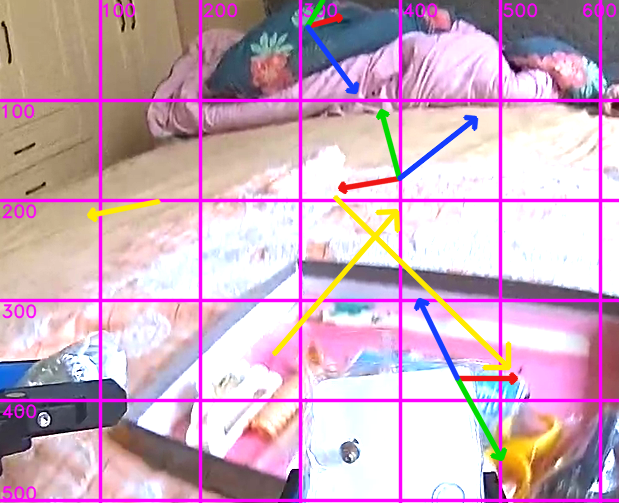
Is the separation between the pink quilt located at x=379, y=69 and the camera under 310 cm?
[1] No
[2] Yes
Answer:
2
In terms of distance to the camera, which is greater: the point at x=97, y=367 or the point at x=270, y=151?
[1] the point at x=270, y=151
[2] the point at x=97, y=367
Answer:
1
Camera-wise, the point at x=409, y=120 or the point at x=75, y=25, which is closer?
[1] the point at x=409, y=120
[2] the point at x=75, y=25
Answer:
1
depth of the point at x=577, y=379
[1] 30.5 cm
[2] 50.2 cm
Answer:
1
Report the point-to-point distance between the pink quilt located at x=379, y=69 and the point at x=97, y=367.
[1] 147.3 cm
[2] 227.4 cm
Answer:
1
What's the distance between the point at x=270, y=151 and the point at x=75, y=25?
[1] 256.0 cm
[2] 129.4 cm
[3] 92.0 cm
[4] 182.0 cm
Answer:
4
